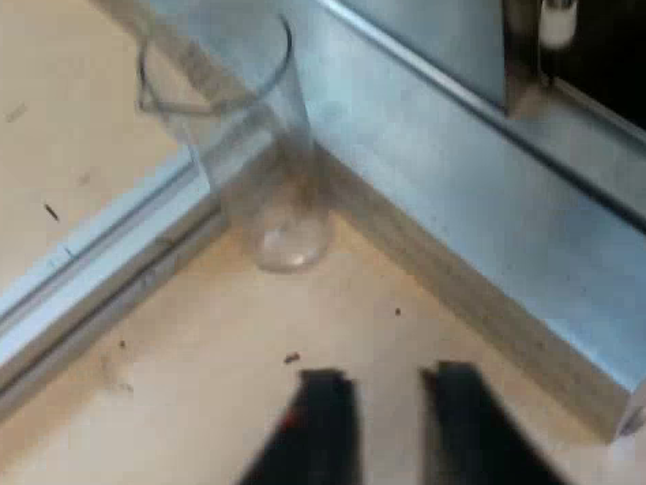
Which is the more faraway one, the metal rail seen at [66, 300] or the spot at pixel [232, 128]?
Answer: the metal rail seen at [66, 300]
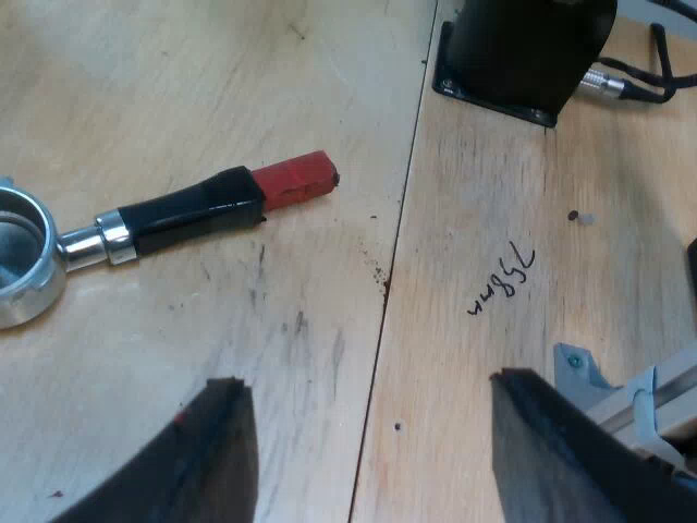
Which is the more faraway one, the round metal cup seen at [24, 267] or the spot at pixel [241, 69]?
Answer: the spot at pixel [241, 69]
